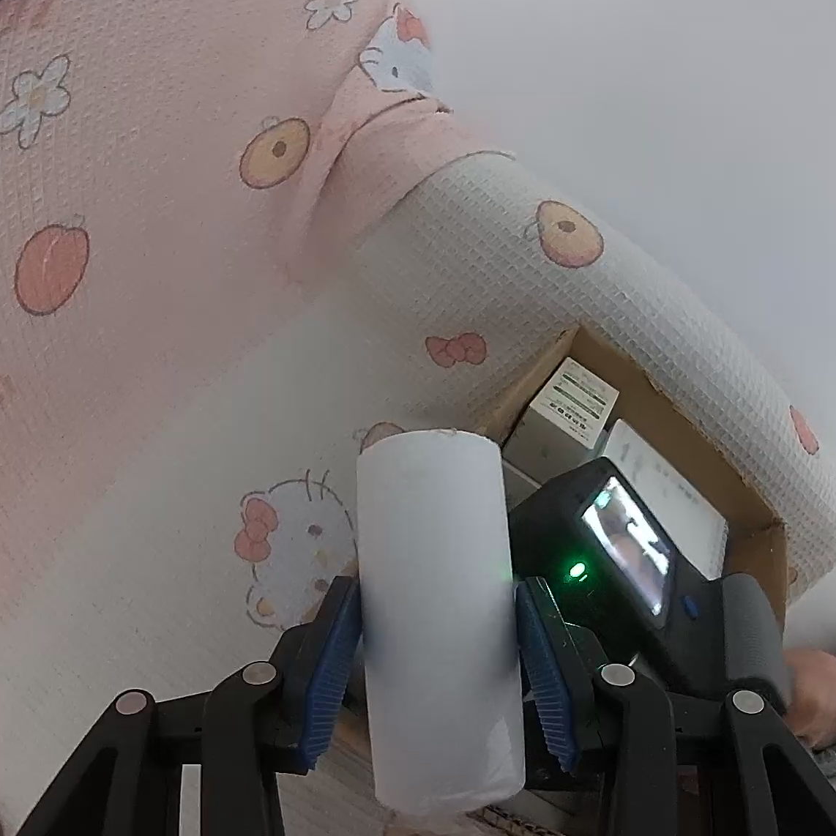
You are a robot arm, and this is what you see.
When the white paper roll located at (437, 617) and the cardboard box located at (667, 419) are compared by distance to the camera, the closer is the white paper roll.
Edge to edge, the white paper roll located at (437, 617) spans 3.8 cm.
